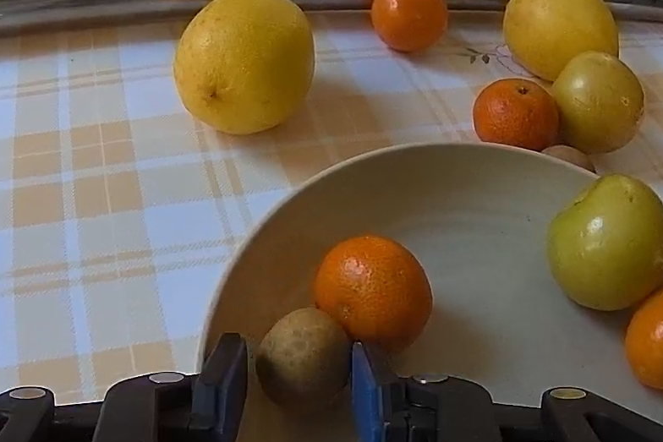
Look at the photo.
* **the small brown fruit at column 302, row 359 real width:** 2.5 centimetres.
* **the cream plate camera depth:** 22.9 centimetres.
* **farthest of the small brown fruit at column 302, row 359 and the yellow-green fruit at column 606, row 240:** The yellow-green fruit.
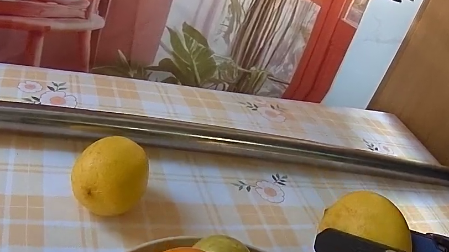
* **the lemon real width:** 5.3 centimetres.
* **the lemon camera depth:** 27.8 centimetres.
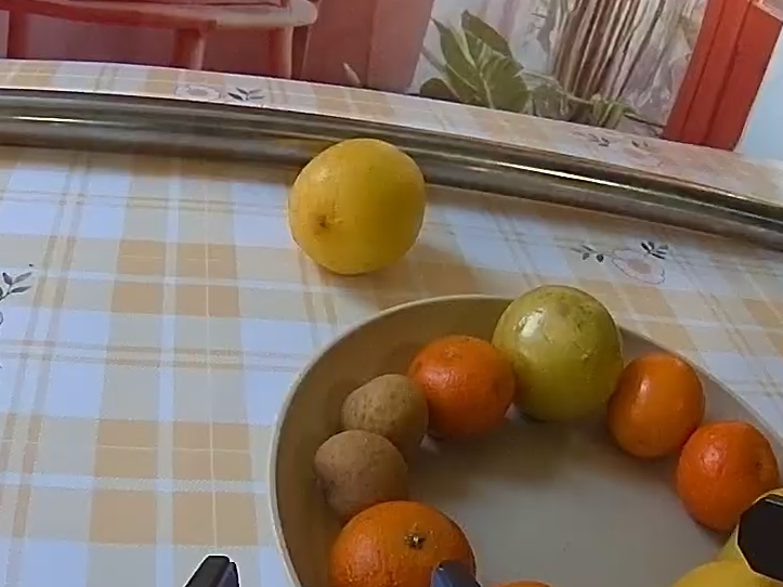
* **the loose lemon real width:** 5.6 centimetres.
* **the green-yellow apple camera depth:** 26.1 centimetres.
